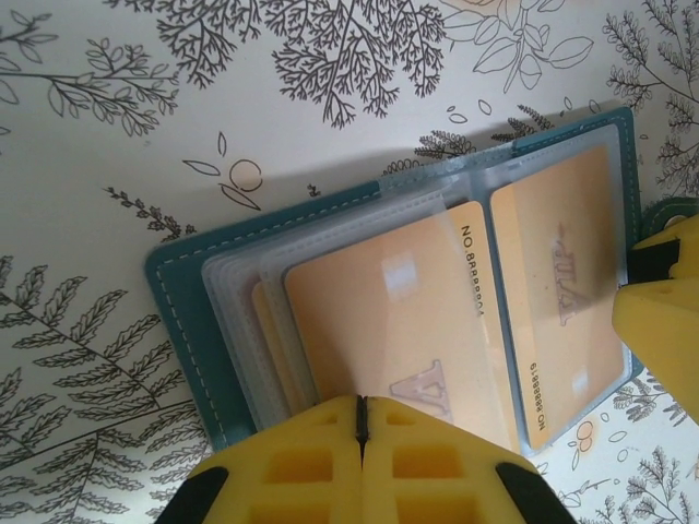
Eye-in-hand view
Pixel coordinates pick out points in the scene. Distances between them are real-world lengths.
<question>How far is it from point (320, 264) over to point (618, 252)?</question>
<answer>Around 11 centimetres</answer>
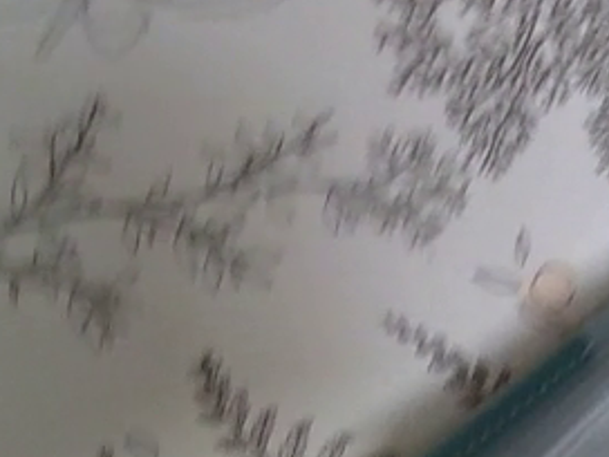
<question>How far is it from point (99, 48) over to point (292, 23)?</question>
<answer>Around 3 centimetres</answer>
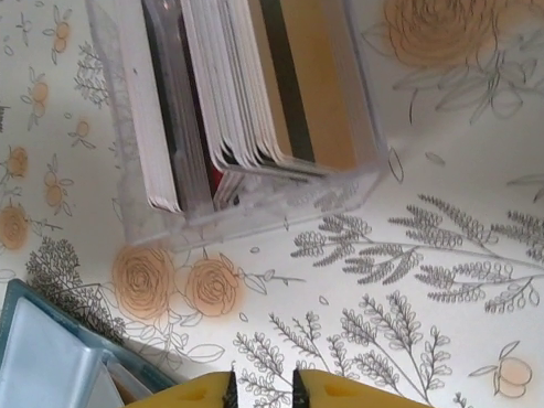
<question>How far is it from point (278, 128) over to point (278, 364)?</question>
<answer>Around 12 centimetres</answer>
